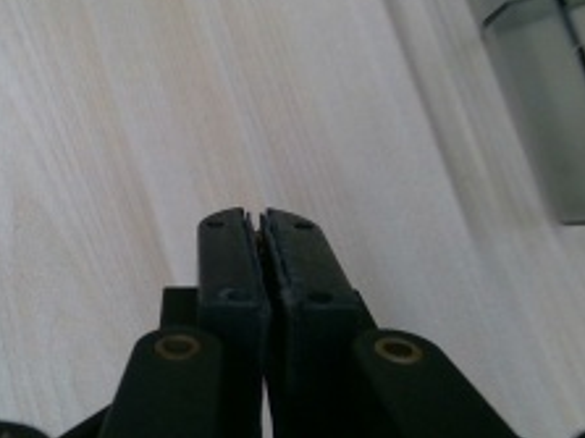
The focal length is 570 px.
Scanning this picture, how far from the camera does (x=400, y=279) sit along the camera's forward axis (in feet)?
0.59

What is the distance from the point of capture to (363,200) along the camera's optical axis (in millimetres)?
179

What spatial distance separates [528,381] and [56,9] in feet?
0.60

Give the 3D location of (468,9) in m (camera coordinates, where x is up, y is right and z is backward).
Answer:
(0.065, 0.053, -0.185)

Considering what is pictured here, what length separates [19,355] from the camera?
162 millimetres

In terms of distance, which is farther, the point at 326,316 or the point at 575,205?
the point at 575,205

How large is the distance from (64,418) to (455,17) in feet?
0.56

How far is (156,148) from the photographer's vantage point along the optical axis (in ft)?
0.56

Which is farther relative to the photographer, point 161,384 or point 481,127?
point 481,127

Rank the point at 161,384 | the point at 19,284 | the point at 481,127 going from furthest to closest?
the point at 481,127 → the point at 19,284 → the point at 161,384

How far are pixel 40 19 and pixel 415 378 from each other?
0.16 metres

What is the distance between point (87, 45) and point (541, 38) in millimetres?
139

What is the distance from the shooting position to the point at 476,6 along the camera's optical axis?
0.607 ft

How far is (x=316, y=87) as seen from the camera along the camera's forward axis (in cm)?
17.8

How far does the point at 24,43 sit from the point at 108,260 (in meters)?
0.07

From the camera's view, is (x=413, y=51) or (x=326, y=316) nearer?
(x=326, y=316)

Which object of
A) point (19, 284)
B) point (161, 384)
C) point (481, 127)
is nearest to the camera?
point (161, 384)

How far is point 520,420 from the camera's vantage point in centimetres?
18.3

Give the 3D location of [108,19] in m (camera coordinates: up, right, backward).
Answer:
(0.062, -0.057, -0.170)

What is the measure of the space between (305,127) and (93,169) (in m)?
0.07

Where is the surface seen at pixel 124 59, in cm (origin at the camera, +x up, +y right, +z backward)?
(5.0, -5.2, -17.0)

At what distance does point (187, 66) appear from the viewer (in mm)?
173

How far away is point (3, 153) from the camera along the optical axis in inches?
6.46
